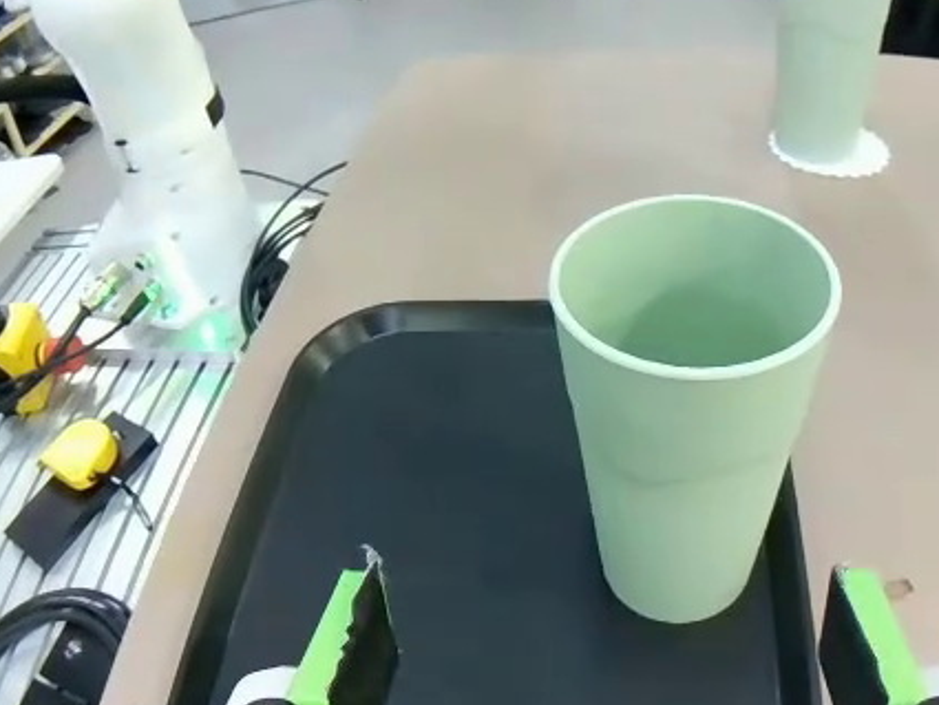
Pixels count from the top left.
Do you know how wide the upright mint cup seen at (x=697, y=407) is?
2.9 inches.

At what distance from the camera does the black tray seen at (x=434, y=474) appear?
15.2 inches.

Given the tabletop seen at (x=544, y=140) and the upright mint cup seen at (x=697, y=407), return the one closer to the camera.
The upright mint cup.

